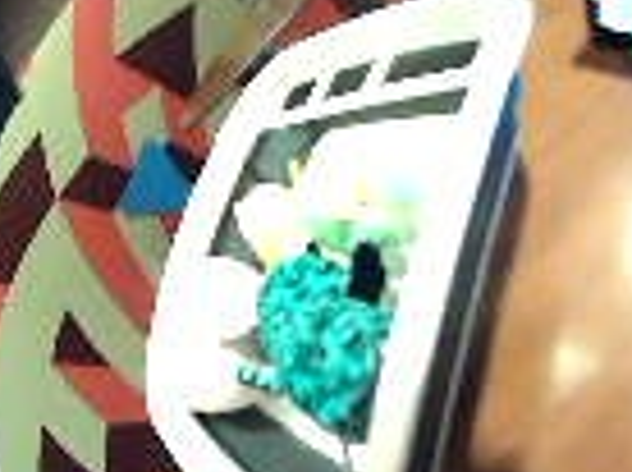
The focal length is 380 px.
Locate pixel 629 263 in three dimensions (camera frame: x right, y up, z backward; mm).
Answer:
(183, -17, -167)

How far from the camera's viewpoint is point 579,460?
5.89 inches

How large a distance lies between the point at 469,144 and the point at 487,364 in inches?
5.92

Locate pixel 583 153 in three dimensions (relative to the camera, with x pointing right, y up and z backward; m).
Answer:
(0.185, 0.063, -0.214)

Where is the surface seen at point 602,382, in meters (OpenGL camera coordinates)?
(0.153, -0.088, -0.156)

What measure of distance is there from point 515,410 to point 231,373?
0.625 ft

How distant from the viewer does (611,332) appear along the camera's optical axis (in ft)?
0.533

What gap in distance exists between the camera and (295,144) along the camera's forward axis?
313 mm

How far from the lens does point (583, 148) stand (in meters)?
0.215

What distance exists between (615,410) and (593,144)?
0.620 ft

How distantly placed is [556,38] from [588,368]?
0.986 ft

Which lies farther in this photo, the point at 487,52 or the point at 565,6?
the point at 565,6

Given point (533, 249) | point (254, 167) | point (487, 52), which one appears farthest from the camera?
point (254, 167)

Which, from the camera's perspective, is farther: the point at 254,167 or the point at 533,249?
the point at 254,167

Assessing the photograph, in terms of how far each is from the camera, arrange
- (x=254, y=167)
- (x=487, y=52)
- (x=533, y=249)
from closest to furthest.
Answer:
(x=487, y=52) → (x=533, y=249) → (x=254, y=167)

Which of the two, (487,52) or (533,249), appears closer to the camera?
(487,52)

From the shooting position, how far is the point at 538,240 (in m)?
0.218

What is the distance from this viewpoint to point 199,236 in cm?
32.3

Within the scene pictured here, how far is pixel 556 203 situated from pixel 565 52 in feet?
0.532

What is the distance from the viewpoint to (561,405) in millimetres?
170

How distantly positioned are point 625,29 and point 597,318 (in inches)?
9.20

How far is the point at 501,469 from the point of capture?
0.594ft

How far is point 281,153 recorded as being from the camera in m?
0.320
